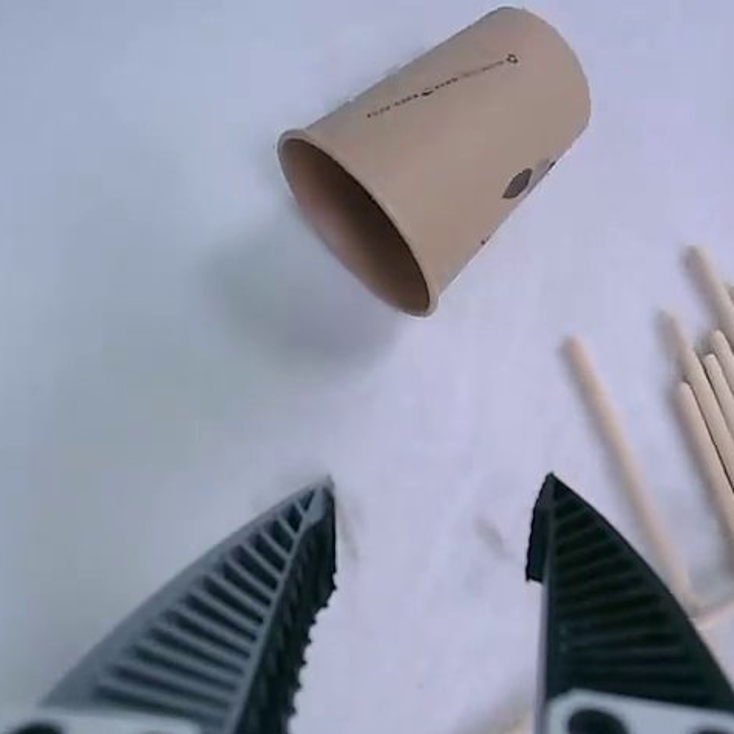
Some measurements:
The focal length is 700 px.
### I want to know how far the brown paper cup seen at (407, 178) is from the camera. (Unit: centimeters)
The depth is 20.2 cm.

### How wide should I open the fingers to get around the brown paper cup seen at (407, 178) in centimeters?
I'd put it at 5.8 cm.

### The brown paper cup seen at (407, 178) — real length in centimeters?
around 10.2 cm

